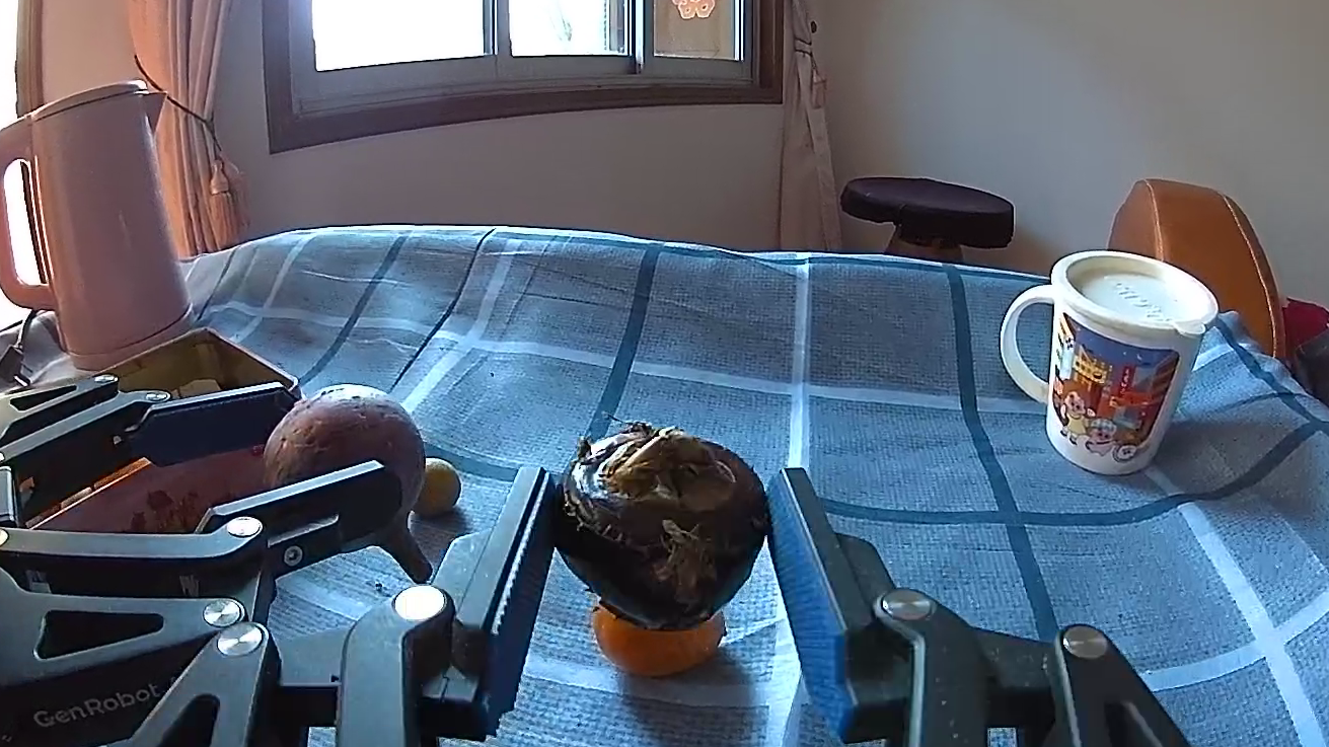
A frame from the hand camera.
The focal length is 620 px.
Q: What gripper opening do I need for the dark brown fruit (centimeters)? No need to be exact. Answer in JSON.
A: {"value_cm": 4}
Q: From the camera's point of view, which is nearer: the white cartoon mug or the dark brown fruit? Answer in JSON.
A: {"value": "dark brown fruit"}
